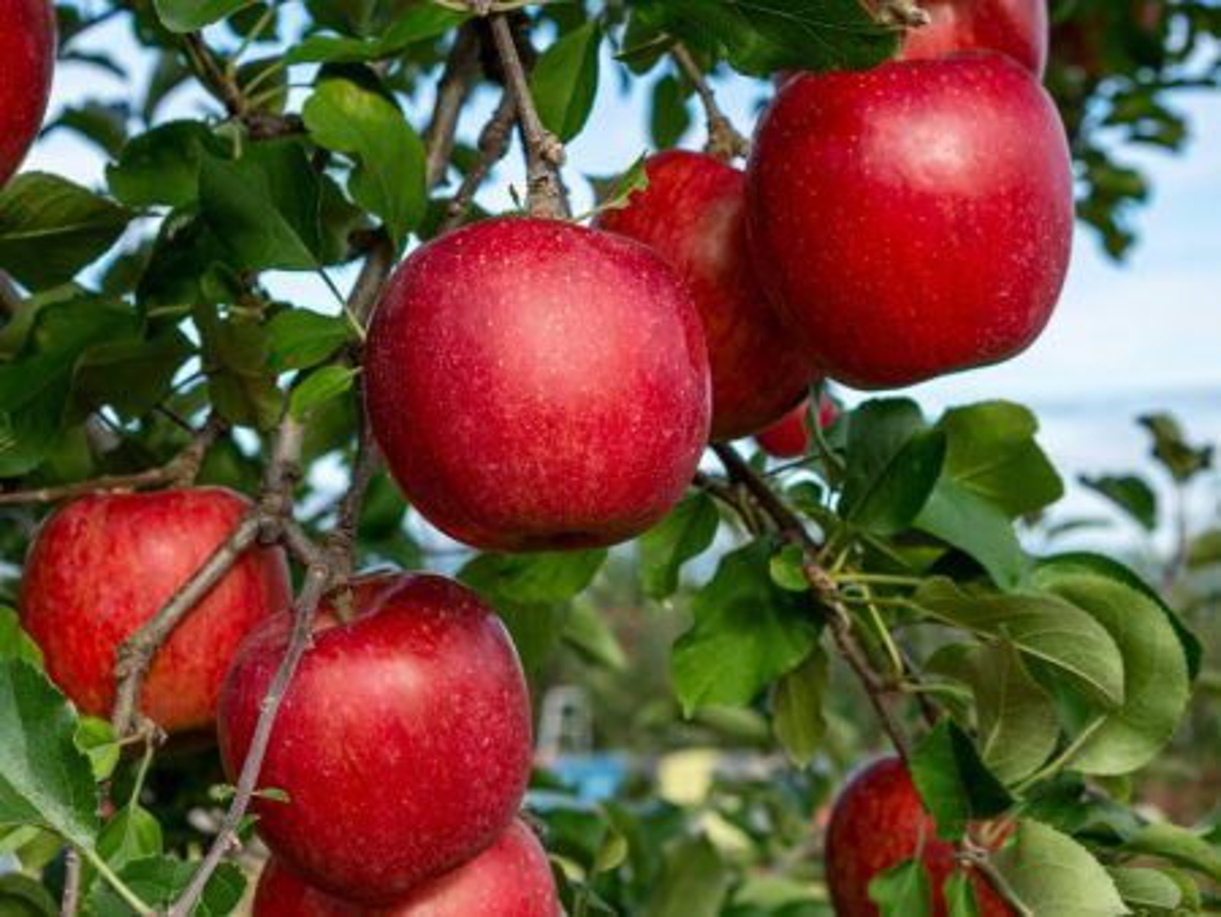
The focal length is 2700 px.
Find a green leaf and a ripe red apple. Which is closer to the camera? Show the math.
Green leaf: at (1140, 671), depth: about 73.9 cm
Ripe red apple: at (538, 386), depth: about 60.6 cm
Compare the depths: 60.6 < 73.9
Closer: ripe red apple
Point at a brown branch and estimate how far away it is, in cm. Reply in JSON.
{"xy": [820, 592], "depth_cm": 74.4}
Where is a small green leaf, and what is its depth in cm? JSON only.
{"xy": [742, 633], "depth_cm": 75.5}
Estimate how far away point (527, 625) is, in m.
0.83
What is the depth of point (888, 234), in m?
0.67
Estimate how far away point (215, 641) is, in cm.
71.3
